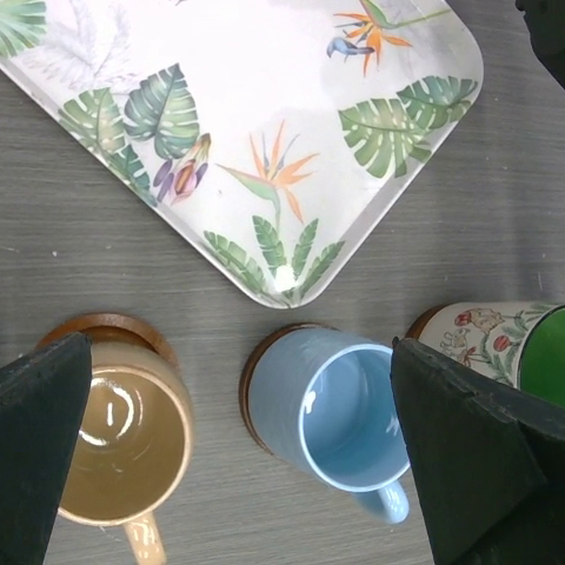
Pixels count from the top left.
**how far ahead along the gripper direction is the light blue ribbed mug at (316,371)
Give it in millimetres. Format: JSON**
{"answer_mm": 74}

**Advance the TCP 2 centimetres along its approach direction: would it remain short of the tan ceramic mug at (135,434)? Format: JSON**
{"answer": true}

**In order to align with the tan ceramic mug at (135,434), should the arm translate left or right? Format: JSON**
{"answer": "left"}

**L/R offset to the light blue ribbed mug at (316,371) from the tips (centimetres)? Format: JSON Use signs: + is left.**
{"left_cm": -4.3}

